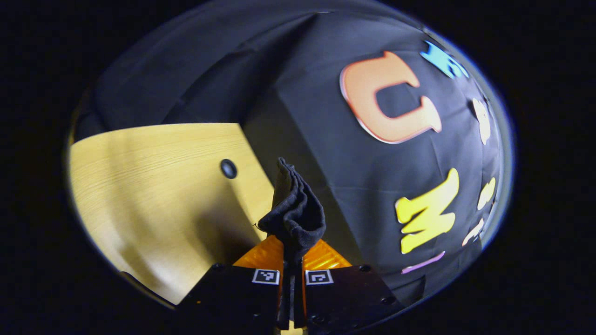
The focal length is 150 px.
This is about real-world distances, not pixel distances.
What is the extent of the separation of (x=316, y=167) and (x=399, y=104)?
308mm

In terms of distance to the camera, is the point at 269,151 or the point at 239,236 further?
the point at 269,151

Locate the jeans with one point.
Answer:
(294, 210)

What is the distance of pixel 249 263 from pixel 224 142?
0.382 m

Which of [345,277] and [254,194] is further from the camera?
[254,194]

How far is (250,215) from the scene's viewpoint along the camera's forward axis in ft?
1.123

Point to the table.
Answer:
(154, 186)

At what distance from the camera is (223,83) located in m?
0.372

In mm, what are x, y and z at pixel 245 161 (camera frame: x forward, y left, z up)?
(422, 154, 30)

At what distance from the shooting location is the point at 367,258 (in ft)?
1.465

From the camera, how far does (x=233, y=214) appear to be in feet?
0.972

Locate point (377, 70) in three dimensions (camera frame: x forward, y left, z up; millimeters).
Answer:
(275, -221, 314)

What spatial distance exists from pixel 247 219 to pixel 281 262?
10.98 inches

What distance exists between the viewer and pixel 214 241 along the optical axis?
21.4 centimetres

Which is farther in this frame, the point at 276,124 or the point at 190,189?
the point at 276,124

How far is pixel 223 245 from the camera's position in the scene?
0.225 m

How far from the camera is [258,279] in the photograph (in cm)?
5.3

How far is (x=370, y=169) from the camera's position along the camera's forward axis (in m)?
0.355

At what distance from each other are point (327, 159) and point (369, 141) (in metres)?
0.122
